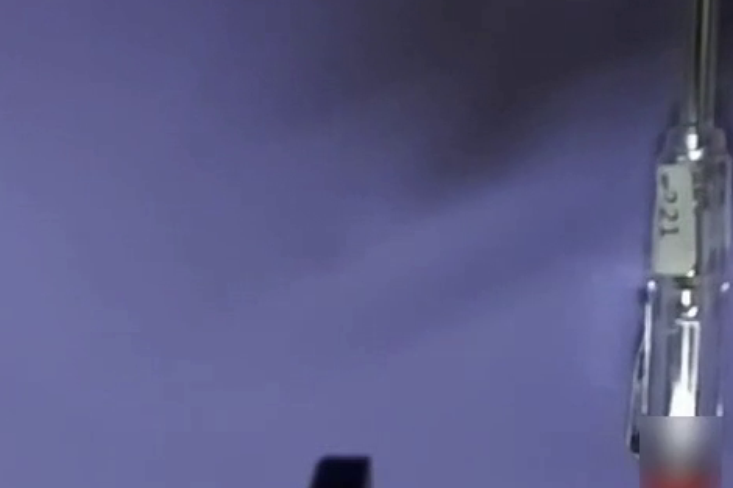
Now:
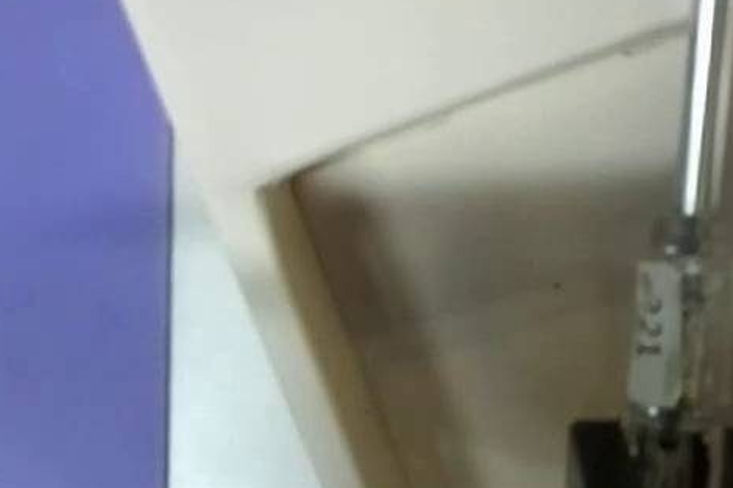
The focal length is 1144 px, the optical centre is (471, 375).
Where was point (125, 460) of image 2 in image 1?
out of view
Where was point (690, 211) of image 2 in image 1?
moved
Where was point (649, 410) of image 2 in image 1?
moved
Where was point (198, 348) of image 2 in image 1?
out of view
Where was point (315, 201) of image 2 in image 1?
out of view
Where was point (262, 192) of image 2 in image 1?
out of view
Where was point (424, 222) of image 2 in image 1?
out of view
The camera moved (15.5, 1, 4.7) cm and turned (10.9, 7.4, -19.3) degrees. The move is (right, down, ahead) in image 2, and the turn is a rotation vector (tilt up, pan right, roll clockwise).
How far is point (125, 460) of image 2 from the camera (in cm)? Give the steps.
Match in image 1: out of view, so can't triangulate
Depth ≈ 18.4 cm
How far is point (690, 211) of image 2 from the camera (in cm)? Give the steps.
Match in image 1: it moved, so can't triangulate
Depth ≈ 16.0 cm
